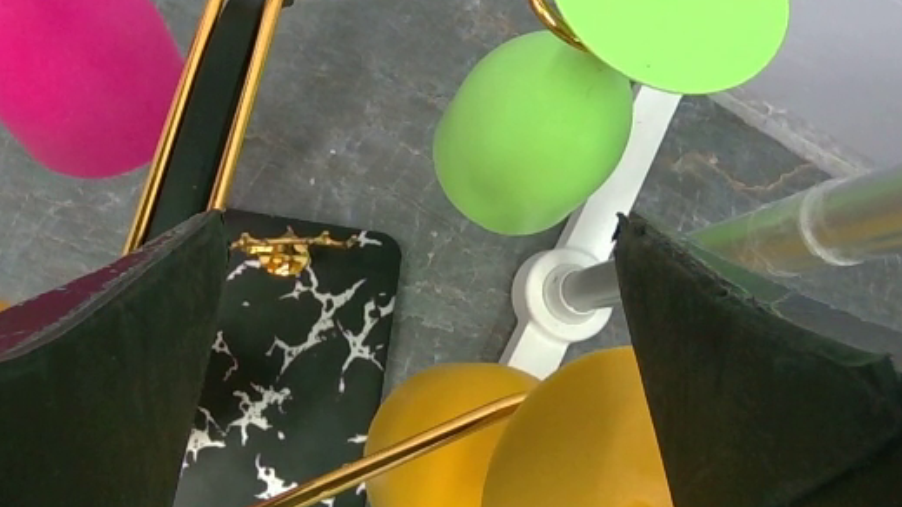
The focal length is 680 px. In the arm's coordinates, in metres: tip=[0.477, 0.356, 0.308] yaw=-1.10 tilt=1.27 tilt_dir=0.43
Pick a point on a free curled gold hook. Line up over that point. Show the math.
Free curled gold hook: at (541, 6)
Where the gripper would land: (364, 352)
Gap right in the image ~ 0.037 m
Gap up in the image ~ 0.071 m
Image right, in the arm's axes = (cos(yaw), sin(yaw)) = (cos(-1.10), sin(-1.10)) = (0.454, -0.891)
Image up, in the arm's axes = (-sin(yaw), cos(yaw)) = (0.891, 0.454)
Move = gap right * image right + gap up * image up = 0.037 * (0.454, -0.891) + 0.071 * (0.891, 0.454) = (0.080, -0.001) m
Target = tip + move = (0.477, 0.356) + (0.080, -0.001) = (0.557, 0.355) m
Length of the move = sqrt(0.080**2 + (-0.001)**2) = 0.080 m
Lined up before moving (within 0.02 m)? 0.080 >= 0.02, so no
